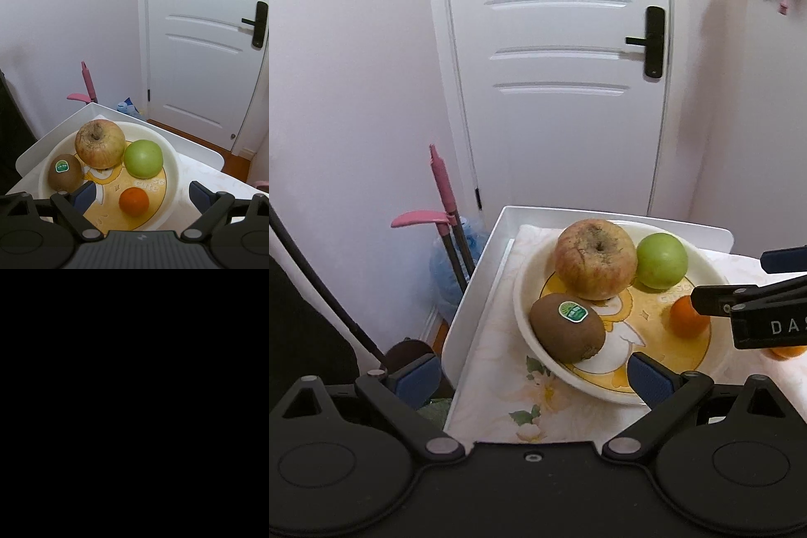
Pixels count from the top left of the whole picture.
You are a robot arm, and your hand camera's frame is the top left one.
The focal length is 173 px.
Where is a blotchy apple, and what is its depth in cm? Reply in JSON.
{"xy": [100, 143], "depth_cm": 21.8}
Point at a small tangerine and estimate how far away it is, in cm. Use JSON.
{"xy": [134, 201], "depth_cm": 18.9}
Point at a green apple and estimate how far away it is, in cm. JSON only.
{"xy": [143, 158], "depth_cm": 21.8}
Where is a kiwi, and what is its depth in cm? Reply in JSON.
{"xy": [64, 173], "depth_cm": 20.8}
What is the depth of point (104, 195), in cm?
22.6
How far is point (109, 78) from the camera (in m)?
0.992
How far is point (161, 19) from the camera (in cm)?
87.6
